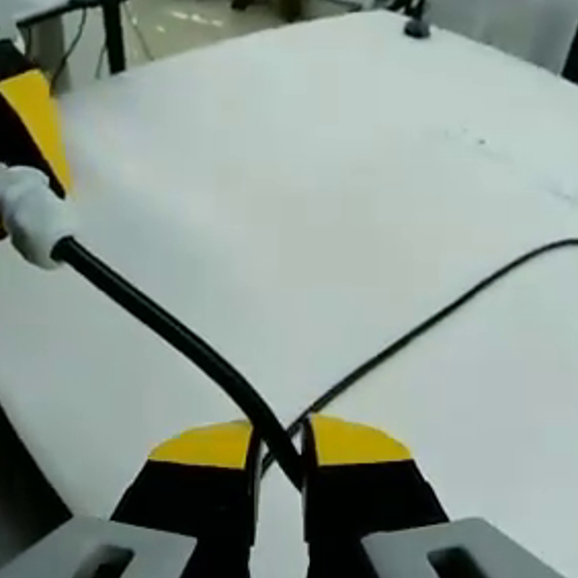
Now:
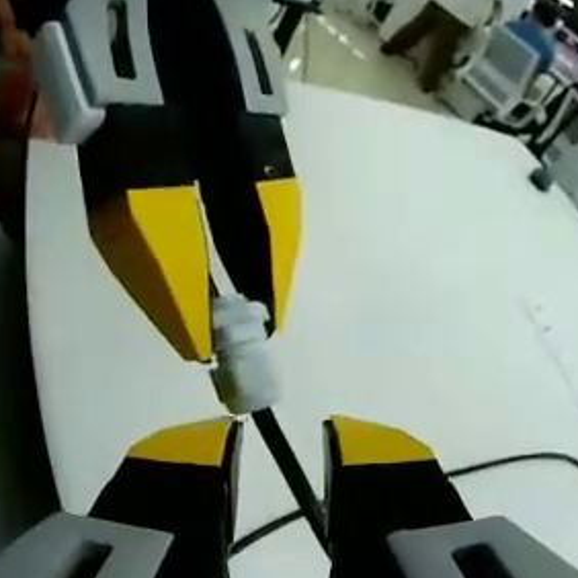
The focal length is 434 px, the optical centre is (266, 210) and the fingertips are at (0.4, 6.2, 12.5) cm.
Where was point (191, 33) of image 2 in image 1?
out of view
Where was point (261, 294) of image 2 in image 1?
[31, 162]
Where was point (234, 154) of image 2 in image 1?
out of view
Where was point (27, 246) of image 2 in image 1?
out of view
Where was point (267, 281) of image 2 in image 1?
[36, 153]
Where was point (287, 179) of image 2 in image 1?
[24, 73]
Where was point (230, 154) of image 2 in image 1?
out of view
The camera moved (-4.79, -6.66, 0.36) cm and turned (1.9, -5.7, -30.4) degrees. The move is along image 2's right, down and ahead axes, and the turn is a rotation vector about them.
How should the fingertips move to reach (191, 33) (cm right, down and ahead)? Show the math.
Match in image 1: out of view, so can't triangulate
Estimated depth ≈ 14.1 cm
Right of the camera ≈ -2.6 cm
Down from the camera ≈ -6.2 cm
Offset = (right, down, depth) - fingertips = (-2.6, -6.2, 14.1) - (0.4, 6.2, 12.5) = (-3.0, -12.4, 1.6) cm
Between the fingers? no
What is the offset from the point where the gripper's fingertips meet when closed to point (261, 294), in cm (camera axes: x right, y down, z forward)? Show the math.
Match in image 1: (31, 162)
Lens distortion: too large to triangulate
Estimated depth ≈ 13.2 cm
Right of the camera = (x - centre x) × depth / focal length = (261 - 266) × 13.2 / 434 = -0.2 cm
Down from the camera = (y - centre y) × depth / focal length = (294 - 210) × 13.2 / 434 = 2.6 cm
Offset = (right, down, depth) - fingertips = (-0.2, 2.6, 13.2) - (0.4, 6.2, 12.5) = (-0.6, -3.6, 0.7) cm
Between the fingers? no
